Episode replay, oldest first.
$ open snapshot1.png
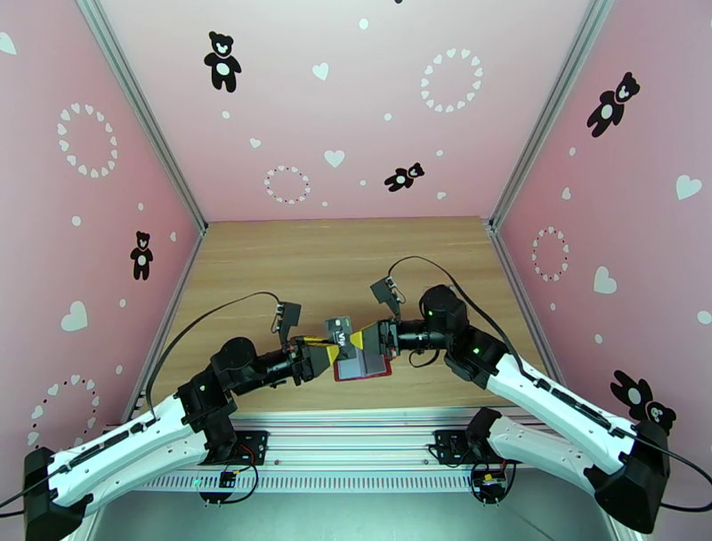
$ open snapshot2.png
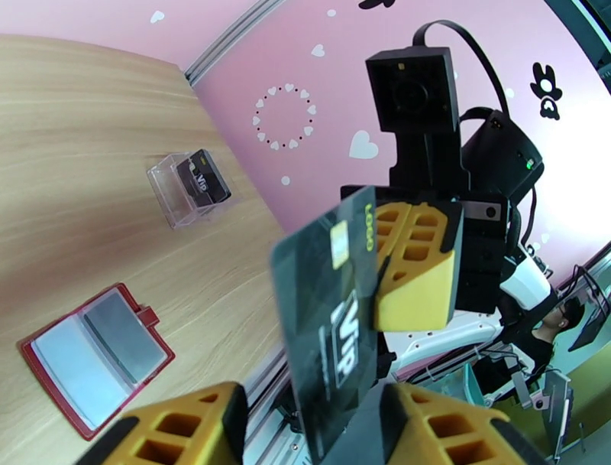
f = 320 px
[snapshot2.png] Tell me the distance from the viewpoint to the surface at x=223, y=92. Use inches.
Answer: Its depth is about 30.6 inches.
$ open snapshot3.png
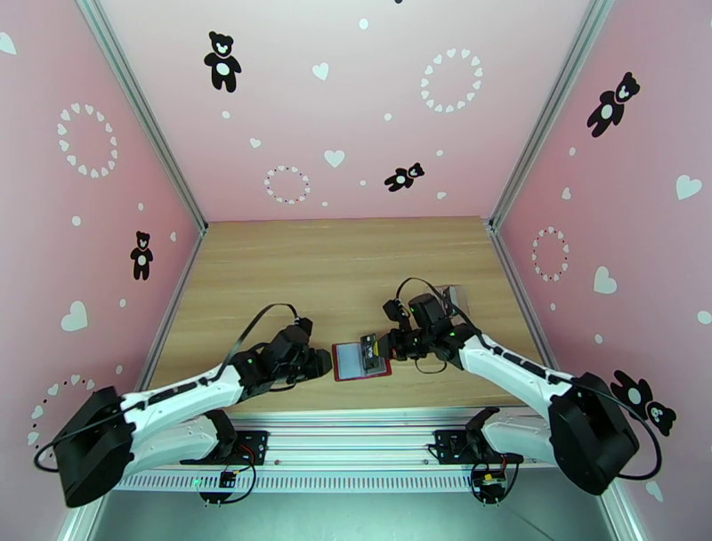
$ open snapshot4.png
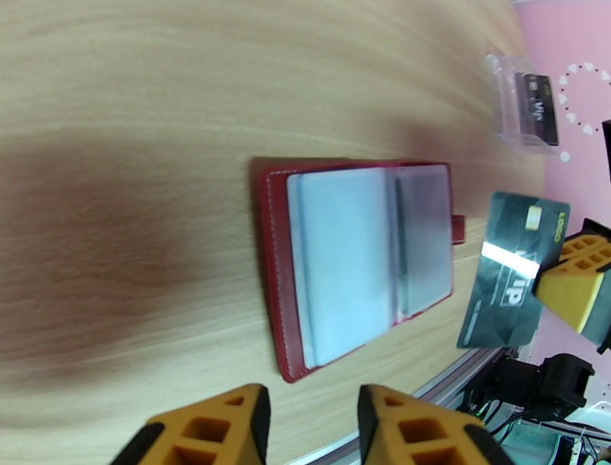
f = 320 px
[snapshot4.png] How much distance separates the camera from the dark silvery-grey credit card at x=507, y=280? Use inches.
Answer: The dark silvery-grey credit card at x=507, y=280 sits about 5.4 inches away.
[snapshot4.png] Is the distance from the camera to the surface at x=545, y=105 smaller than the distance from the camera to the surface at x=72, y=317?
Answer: Nope.
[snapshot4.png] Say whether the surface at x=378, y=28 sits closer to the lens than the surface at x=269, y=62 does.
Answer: Nope.
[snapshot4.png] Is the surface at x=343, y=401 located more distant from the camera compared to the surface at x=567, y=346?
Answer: Nope.
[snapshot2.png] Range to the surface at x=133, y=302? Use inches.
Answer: Looks like 12.3 inches.
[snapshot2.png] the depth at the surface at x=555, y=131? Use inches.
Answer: Depth: 20.9 inches.
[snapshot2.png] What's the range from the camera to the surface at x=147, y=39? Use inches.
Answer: Roughly 22.1 inches.
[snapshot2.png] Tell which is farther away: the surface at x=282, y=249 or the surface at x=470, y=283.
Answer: The surface at x=470, y=283 lies farther out.
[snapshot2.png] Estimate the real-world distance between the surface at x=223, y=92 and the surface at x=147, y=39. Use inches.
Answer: Around 10.7 inches, point to point.
